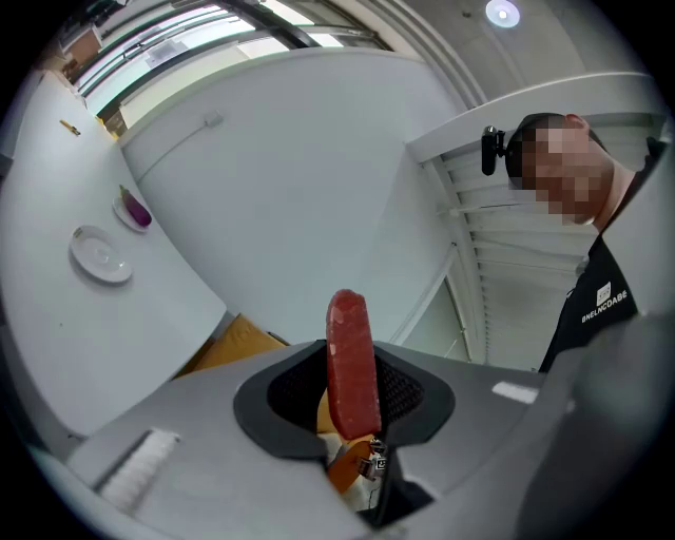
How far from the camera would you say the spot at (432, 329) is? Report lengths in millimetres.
1842
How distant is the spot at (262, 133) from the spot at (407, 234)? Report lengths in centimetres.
116.1
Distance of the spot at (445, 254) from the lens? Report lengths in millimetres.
1467
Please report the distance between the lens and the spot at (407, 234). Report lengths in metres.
1.160
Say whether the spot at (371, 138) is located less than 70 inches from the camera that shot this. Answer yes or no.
yes
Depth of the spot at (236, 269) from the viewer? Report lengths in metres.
0.680
